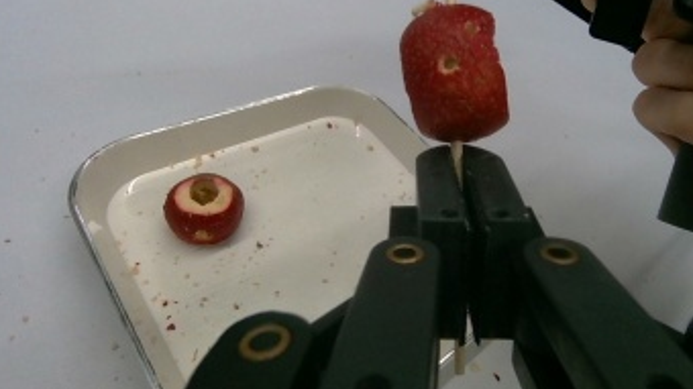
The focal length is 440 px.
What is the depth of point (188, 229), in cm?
16.9
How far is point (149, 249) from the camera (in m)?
0.17
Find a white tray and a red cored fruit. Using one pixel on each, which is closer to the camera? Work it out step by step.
White tray: at (314, 147), depth ≈ 23.4 cm
Red cored fruit: at (204, 204), depth ≈ 17.3 cm
Comparison: 17.3 < 23.4
Closer to the camera: red cored fruit
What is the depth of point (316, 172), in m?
0.22
